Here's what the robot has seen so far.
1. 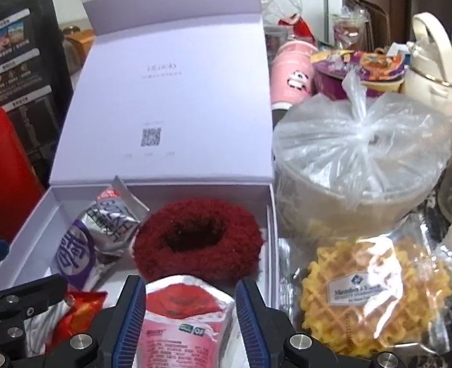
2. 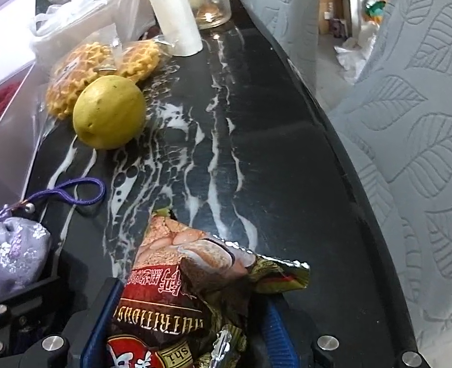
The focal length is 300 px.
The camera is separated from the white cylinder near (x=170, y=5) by 27.4 cm.
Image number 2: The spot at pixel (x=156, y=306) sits 8.2 cm from the camera.
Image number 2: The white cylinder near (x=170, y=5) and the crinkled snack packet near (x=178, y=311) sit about 30.1 cm from each other.
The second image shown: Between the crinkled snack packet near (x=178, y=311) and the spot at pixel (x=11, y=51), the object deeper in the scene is the spot at pixel (x=11, y=51).
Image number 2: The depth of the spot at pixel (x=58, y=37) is 27.2 cm.
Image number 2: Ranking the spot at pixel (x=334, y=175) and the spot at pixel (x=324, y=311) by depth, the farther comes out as the spot at pixel (x=334, y=175).
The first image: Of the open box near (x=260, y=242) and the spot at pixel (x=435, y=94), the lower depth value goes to the open box near (x=260, y=242).
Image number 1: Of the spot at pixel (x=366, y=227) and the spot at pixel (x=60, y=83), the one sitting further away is the spot at pixel (x=60, y=83).
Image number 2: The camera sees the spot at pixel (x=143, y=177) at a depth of 19.5 cm.
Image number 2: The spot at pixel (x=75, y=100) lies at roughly 25.3 cm from the camera.
